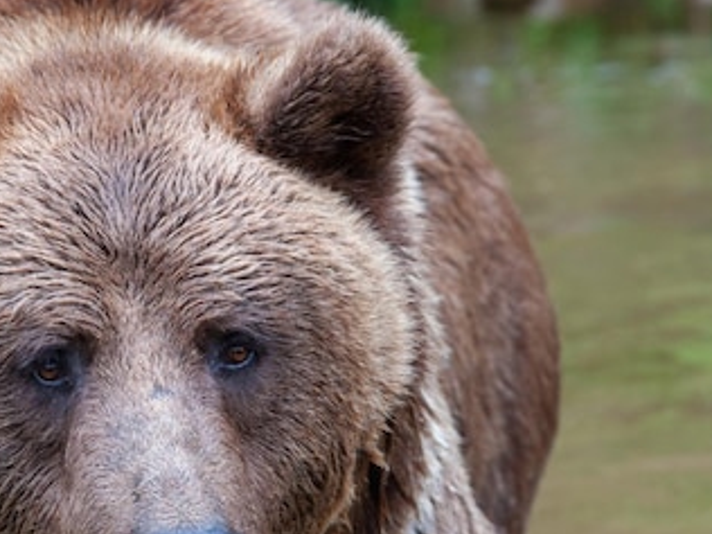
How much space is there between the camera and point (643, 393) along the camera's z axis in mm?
8353

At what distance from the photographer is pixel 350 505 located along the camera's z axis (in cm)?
430

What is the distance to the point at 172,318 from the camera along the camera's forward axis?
394 cm

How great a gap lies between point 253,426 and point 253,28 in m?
1.27

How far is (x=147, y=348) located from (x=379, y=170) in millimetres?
671

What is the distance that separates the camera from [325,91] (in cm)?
420

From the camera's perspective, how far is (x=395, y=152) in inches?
171

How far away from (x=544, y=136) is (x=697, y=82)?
106 inches

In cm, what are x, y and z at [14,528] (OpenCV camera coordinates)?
(-59, 45, 400)

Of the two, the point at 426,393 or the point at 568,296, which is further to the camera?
the point at 568,296

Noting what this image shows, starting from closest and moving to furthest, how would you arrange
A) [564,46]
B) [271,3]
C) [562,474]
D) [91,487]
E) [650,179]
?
[91,487] < [271,3] < [562,474] < [650,179] < [564,46]

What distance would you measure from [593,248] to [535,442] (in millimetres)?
4415

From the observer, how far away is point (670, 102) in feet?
50.8

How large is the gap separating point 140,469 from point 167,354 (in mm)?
245

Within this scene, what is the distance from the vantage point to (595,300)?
962 cm

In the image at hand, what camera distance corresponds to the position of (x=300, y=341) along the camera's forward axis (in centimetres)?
402

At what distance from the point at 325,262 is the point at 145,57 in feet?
2.09

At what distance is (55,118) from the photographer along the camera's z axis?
4.25m

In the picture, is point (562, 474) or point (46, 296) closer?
point (46, 296)

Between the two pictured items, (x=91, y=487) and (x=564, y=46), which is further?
(x=564, y=46)

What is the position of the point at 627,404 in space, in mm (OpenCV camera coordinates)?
(947, 481, 8231)

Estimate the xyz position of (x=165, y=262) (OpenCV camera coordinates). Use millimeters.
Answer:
(-324, -8, 3979)

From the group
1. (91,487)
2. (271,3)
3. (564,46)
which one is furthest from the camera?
(564,46)
